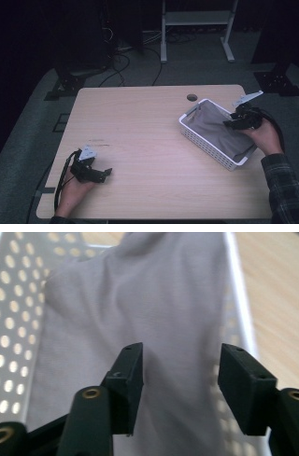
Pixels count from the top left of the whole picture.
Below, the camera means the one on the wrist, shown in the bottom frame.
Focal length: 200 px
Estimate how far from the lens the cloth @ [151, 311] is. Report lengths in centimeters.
about 20.4 cm
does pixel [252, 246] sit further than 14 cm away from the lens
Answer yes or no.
yes
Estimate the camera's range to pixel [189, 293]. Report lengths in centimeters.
about 20.5 cm
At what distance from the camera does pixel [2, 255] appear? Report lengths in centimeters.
about 14.5 cm
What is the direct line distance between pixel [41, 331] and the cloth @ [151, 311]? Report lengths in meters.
about 0.109 m
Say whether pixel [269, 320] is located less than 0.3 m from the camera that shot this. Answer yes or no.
yes
